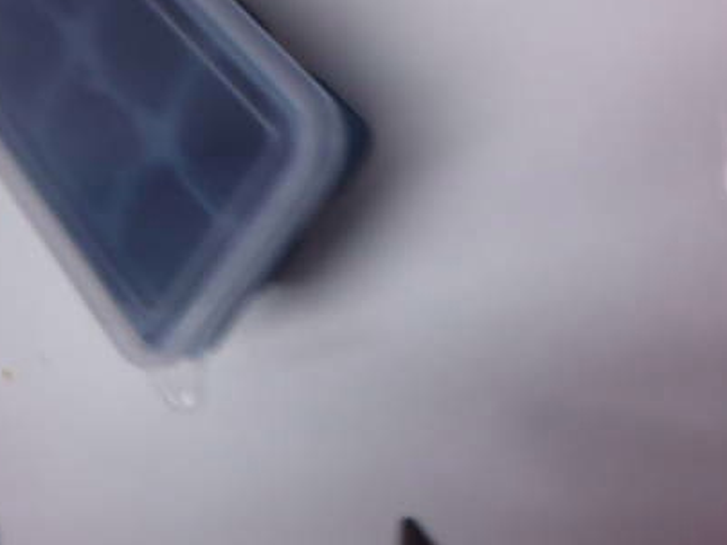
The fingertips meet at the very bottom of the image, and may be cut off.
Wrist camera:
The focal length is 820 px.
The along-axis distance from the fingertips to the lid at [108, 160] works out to nine centimetres.
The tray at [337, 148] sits seven centimetres from the gripper's fingertips.
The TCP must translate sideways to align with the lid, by three centimetres to the left.
